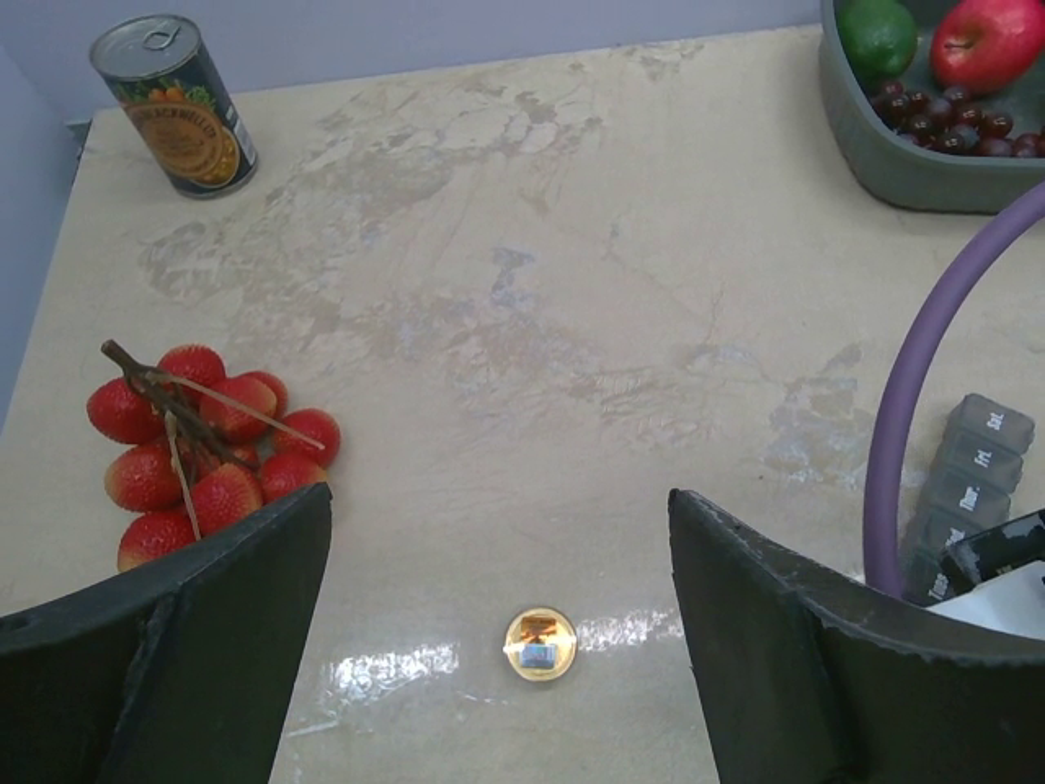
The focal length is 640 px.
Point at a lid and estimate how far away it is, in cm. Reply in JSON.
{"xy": [142, 48], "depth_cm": 43.8}
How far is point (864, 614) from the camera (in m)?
0.08
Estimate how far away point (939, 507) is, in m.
0.35
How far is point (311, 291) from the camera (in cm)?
46.4
